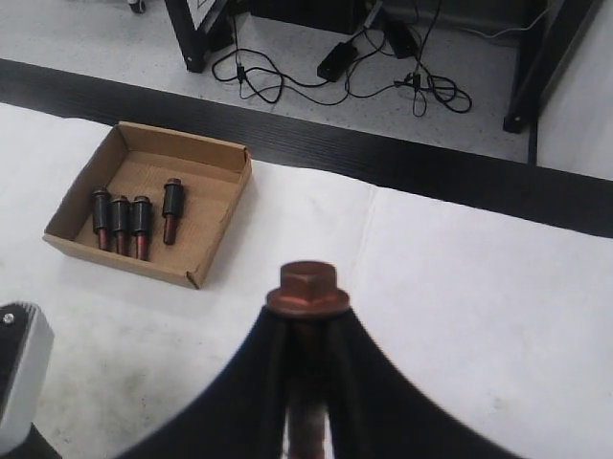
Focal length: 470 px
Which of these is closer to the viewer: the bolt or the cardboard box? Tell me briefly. the bolt
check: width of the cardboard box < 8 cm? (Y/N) N
